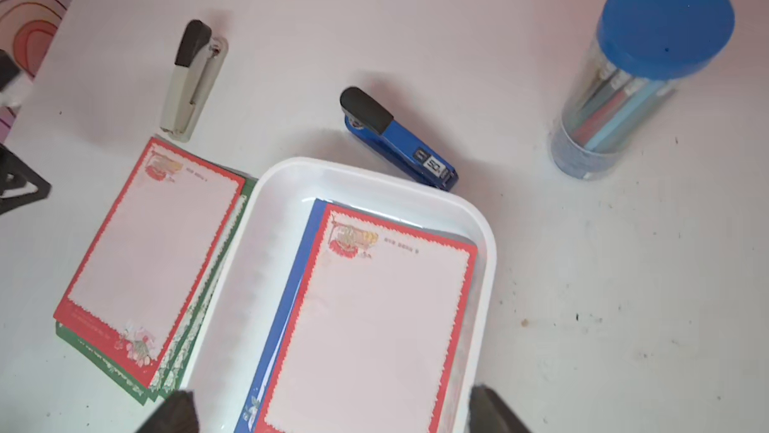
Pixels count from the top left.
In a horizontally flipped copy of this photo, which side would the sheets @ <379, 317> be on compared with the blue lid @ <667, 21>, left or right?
right
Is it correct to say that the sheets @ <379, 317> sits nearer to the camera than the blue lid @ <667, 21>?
no
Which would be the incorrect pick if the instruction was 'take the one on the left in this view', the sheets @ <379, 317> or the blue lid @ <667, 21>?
the blue lid
